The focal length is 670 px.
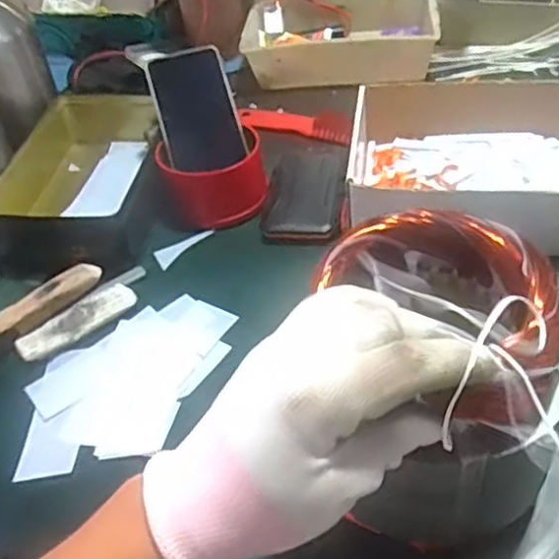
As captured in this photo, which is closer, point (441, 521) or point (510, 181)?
point (441, 521)

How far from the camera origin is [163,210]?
26.10 inches

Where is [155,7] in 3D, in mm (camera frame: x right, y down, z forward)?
(-172, -381, 941)

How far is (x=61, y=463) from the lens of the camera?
0.507 metres

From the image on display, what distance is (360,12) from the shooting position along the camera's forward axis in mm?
943

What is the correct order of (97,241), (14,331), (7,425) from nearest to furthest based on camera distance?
(7,425)
(14,331)
(97,241)

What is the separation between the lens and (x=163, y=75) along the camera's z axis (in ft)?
2.334

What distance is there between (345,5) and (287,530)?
2.700ft

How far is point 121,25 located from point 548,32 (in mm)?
578

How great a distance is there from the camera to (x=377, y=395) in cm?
27.1

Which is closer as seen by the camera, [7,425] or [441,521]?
[441,521]

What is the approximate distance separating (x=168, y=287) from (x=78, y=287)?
84mm

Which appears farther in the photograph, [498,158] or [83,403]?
[498,158]

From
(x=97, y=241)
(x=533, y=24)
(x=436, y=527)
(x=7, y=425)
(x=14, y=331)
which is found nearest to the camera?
(x=436, y=527)

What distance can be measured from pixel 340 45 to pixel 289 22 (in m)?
0.165

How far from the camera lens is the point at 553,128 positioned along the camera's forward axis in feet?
2.276

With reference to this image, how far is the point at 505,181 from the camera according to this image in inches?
25.83

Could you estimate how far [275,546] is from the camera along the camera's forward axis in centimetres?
29.5

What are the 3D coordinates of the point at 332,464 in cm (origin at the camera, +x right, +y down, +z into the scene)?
(2.2, 7.7, 28.5)

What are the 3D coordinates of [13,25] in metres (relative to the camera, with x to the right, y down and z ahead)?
(-0.287, -0.275, 0.735)

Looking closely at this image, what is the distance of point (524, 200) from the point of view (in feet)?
1.877

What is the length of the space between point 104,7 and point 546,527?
875 millimetres

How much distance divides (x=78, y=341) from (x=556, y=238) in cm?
42.1
